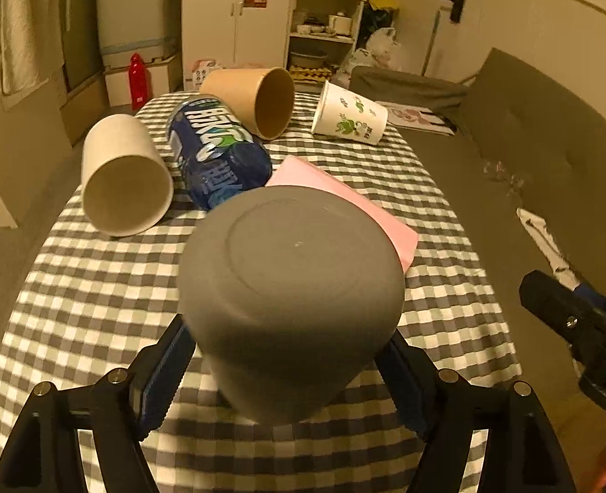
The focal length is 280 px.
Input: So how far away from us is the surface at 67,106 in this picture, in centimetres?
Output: 100.8cm
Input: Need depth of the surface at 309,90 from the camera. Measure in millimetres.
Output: 1821mm
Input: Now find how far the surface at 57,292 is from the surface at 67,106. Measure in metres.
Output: 1.616m
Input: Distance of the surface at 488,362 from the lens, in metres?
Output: 0.162m
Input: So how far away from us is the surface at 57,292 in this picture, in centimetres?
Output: 14.7cm
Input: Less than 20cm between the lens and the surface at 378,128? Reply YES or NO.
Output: NO
